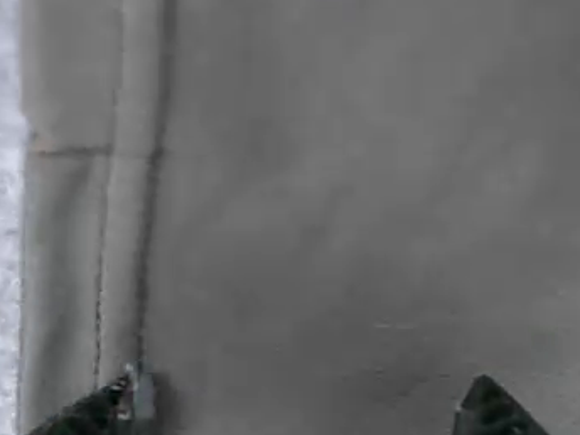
* **the olive shirt @ 393,127 depth:** 12.3 cm
* **the spot at pixel 508,267 observed depth:** 13.1 cm
* **Distance (the spot at pixel 122,300, the olive shirt @ 393,127):** 5.1 cm
* **the spot at pixel 356,0 depth:** 11.8 cm
* **viewer distance to the spot at pixel 403,19:** 11.9 cm
